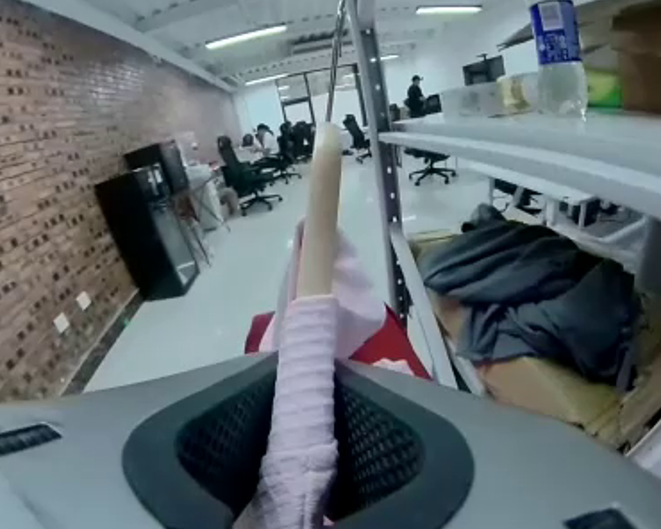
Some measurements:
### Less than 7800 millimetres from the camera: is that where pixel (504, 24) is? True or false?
true

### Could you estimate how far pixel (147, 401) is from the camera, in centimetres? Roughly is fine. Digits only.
7

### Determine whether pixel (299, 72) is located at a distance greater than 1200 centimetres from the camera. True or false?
false

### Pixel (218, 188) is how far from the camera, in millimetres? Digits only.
4374

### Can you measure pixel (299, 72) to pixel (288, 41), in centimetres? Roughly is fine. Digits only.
72

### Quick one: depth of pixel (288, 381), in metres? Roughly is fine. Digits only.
0.09

